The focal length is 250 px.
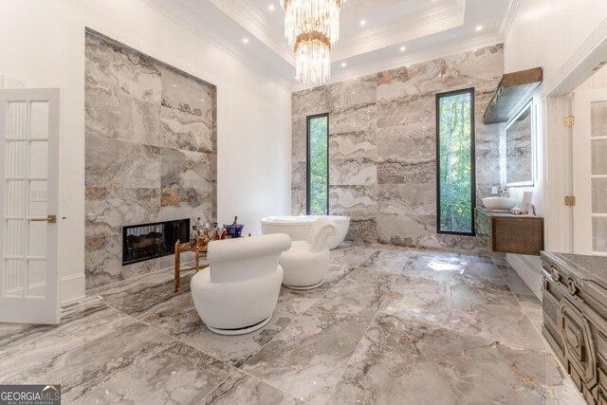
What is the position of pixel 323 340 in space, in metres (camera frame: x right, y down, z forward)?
(0.15, 1.05, 1.92)

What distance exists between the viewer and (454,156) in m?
4.68

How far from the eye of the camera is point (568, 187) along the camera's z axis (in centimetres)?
239

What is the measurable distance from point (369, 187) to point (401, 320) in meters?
3.46

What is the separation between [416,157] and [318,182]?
2215mm

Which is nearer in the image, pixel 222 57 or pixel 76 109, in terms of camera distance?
pixel 76 109

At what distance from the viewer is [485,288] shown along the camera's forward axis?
2.89 m

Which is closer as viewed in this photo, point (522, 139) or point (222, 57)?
point (522, 139)

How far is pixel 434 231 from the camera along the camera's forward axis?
15.6 feet

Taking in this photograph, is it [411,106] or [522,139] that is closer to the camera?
[522,139]

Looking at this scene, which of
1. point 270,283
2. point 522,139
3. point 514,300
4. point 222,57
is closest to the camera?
point 270,283

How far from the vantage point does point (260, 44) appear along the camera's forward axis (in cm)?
456

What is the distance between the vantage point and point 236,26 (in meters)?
4.06

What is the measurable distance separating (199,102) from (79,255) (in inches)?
107

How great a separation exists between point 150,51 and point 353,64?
3.73 meters

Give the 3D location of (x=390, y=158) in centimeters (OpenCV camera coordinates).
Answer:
(176, -89, 514)

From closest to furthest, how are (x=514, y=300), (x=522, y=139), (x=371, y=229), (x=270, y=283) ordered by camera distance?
(x=270, y=283), (x=514, y=300), (x=522, y=139), (x=371, y=229)

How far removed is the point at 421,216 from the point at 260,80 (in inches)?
168

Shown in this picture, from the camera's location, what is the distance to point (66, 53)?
2.66 m

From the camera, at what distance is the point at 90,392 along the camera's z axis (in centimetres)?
142

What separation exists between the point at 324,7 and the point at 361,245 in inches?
159

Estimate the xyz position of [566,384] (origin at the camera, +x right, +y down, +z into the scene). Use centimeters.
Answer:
(152, 105, 146)

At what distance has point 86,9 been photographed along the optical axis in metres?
2.82
